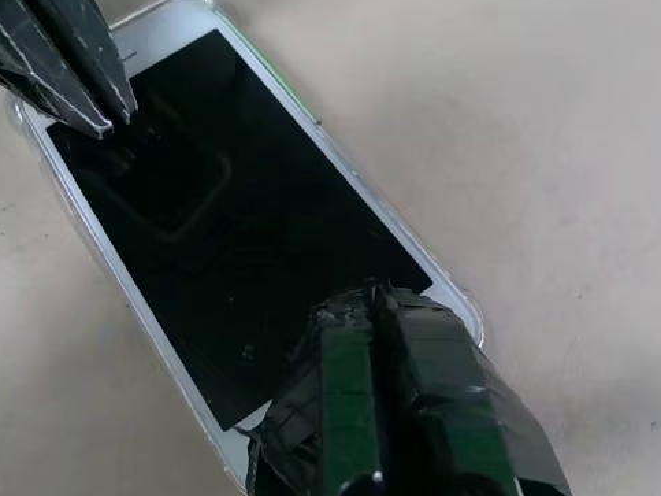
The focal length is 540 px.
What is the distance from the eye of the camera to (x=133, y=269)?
120mm

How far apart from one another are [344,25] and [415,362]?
114 mm

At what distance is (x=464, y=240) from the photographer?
125mm

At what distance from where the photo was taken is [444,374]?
64mm

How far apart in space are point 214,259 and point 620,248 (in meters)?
0.091

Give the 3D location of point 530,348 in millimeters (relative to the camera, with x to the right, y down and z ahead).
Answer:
(43, 22, 116)

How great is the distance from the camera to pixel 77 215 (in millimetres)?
130

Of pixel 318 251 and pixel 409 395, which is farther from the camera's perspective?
pixel 318 251

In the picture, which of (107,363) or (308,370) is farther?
(107,363)

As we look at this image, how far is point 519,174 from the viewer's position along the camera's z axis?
0.131 metres

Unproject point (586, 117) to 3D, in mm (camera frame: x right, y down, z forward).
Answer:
(64, -33, 136)

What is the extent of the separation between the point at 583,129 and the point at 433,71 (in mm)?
40

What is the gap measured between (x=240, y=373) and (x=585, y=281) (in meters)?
0.078

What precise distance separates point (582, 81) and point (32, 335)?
150 millimetres

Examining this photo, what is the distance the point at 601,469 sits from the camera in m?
0.106

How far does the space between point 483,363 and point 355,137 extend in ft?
0.263

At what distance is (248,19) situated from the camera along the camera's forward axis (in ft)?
0.496

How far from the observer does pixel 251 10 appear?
0.153 meters

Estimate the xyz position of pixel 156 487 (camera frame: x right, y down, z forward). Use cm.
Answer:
(-3.6, 4.9, 10.8)

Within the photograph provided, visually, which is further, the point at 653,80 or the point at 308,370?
the point at 653,80

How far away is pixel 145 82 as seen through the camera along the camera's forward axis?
0.139 metres
